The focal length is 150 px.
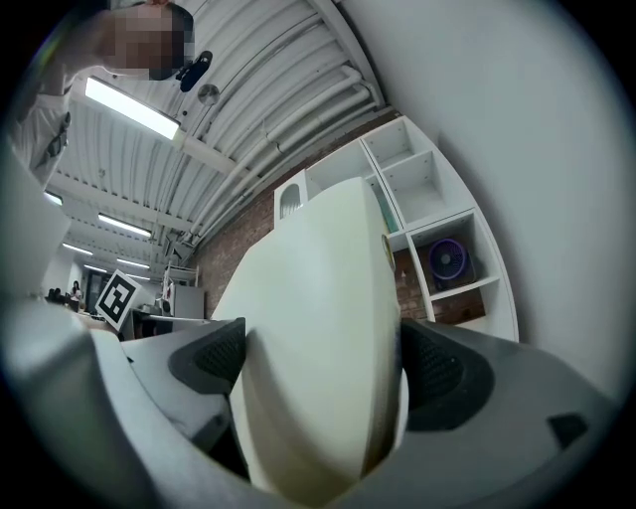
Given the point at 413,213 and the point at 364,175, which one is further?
the point at 364,175

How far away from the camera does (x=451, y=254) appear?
1.548 ft

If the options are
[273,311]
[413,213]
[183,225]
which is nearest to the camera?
[273,311]

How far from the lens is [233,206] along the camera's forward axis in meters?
2.095

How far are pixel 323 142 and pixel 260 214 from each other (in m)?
1.161

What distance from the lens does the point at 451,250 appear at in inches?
18.60

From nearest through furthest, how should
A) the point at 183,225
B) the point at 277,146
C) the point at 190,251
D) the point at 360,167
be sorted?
the point at 360,167
the point at 277,146
the point at 183,225
the point at 190,251

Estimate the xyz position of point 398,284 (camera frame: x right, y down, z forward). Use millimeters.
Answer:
(465, 204, 802)

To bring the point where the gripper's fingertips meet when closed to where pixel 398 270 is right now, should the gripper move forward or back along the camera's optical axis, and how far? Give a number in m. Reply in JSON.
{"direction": "forward", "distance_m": 0.714}

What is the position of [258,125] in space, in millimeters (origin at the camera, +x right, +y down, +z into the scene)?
(-706, -1460, 1402)

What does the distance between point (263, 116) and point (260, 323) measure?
204.4cm

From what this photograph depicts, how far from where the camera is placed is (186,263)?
374.5 cm

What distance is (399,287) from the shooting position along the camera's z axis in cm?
79.5

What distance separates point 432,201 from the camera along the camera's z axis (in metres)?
0.700

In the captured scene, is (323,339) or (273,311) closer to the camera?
(323,339)

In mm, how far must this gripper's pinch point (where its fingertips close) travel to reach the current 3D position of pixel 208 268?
3479

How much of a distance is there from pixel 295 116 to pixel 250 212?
55.11 inches

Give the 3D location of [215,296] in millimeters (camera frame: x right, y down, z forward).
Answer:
(-1802, 818, 2247)

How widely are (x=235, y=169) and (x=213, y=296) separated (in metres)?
2.156

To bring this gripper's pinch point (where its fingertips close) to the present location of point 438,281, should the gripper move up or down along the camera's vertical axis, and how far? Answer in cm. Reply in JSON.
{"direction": "down", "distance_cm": 8.1}

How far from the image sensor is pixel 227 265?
2158 mm

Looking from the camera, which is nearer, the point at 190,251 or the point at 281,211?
the point at 281,211

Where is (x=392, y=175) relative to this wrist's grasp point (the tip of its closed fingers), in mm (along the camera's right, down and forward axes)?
(379, -431, 570)

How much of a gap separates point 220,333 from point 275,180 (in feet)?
6.914

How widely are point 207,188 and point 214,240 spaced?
1101mm

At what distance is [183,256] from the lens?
11.071ft

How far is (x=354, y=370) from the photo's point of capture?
51 millimetres
